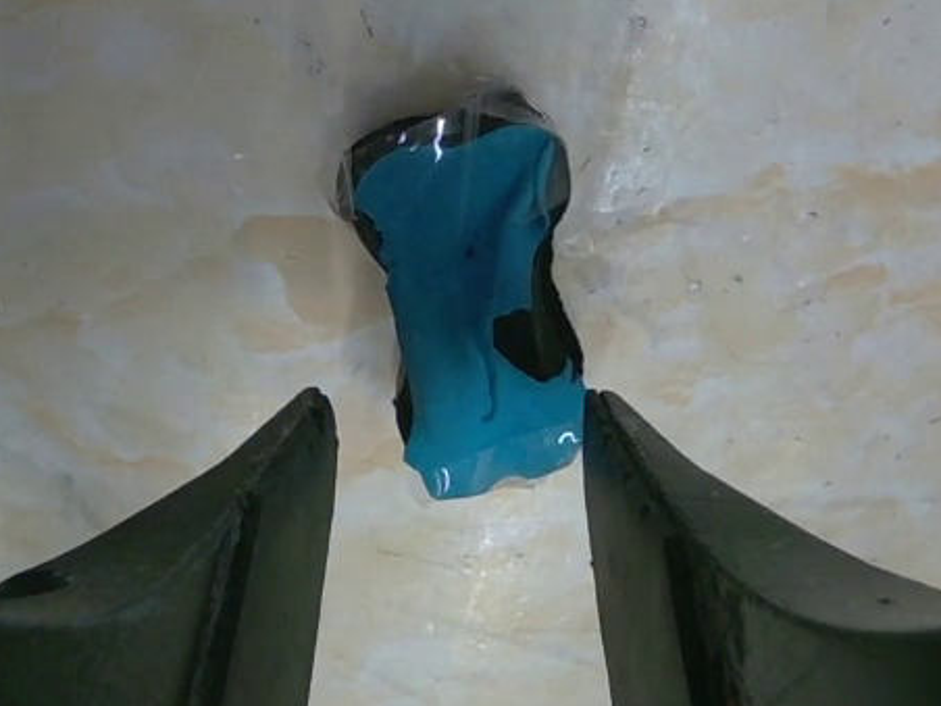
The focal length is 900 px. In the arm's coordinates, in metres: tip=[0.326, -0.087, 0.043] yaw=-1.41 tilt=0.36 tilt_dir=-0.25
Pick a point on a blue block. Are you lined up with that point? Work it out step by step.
Blue block: at (473, 296)
Going straight down, the gripper lands at: (455, 400)
Gap right in the picture ≈ 0.003 m
Gap up in the picture ≈ 0.019 m
Picture right, in the arm's axes = (cos(yaw), sin(yaw)) = (cos(-1.41), sin(-1.41)) = (0.160, -0.987)
Picture up, in the arm's axes = (-sin(yaw), cos(yaw)) = (0.987, 0.160)
Move = gap right * picture right + gap up * picture up = 0.003 * (0.160, -0.987) + 0.019 * (0.987, 0.160) = (0.019, 0.000) m
Target = tip + move = (0.326, -0.087) + (0.019, 0.000) = (0.345, -0.087) m
Distance to move = sqrt(0.019^2 + 0.000^2) = 0.019 m
Lined up (within 0.02 m)? 0.019 < 0.02, so yes
